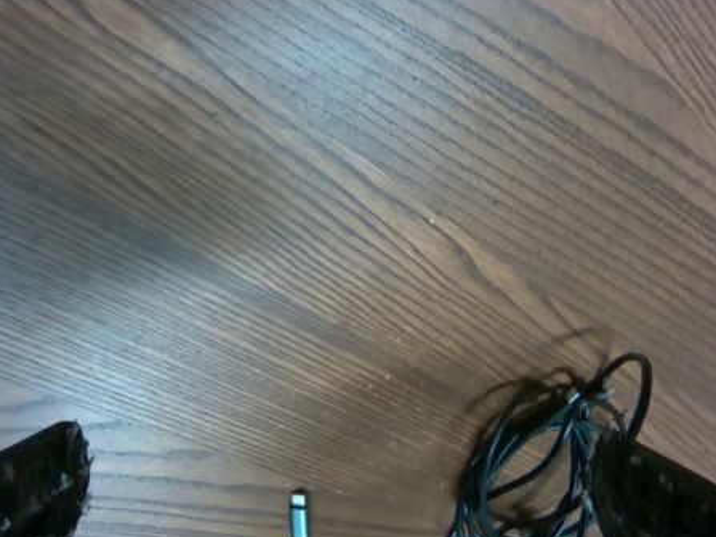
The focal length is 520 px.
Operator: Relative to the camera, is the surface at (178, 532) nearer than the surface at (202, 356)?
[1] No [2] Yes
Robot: 1
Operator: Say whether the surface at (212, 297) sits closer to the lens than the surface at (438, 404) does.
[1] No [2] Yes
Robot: 2
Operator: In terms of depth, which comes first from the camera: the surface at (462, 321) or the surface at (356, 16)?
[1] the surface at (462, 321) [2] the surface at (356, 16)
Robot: 2
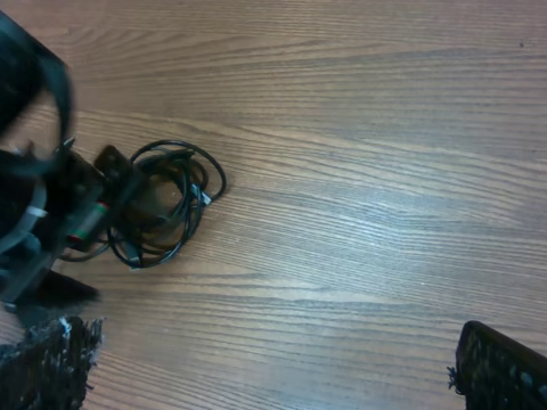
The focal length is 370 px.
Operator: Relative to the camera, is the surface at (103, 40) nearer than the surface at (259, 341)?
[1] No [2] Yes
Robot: 1
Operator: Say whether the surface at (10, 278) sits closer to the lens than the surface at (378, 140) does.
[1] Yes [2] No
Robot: 1
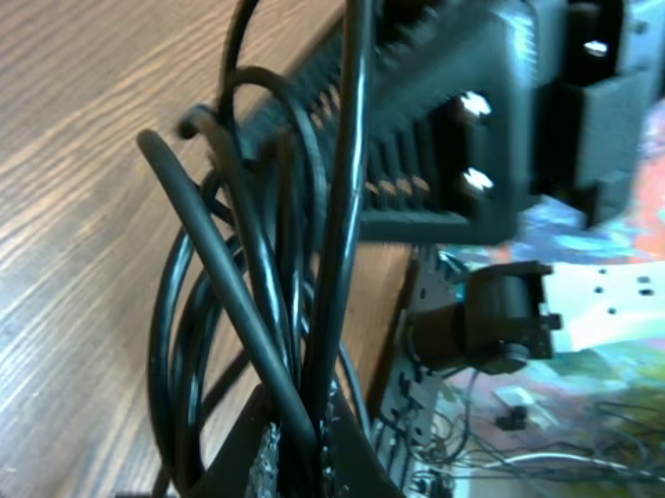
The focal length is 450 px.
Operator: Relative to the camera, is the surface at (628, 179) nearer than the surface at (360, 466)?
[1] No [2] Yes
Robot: 1
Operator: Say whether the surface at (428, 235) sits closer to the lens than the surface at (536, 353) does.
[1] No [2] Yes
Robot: 2
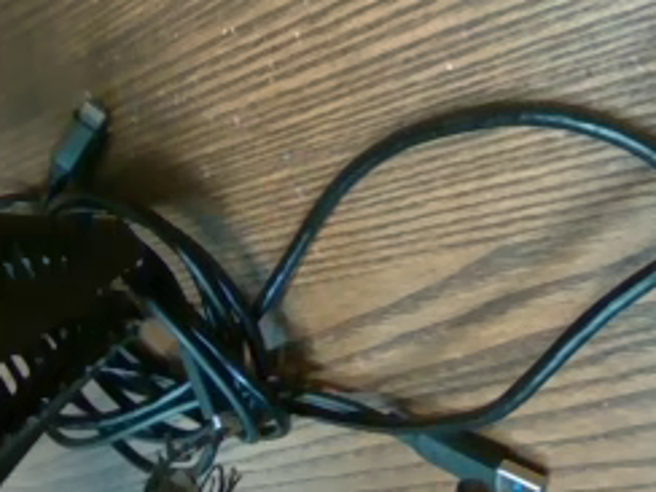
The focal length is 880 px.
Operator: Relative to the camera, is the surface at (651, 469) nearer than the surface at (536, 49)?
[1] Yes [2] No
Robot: 2
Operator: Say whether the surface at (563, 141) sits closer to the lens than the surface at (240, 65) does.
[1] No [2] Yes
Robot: 2
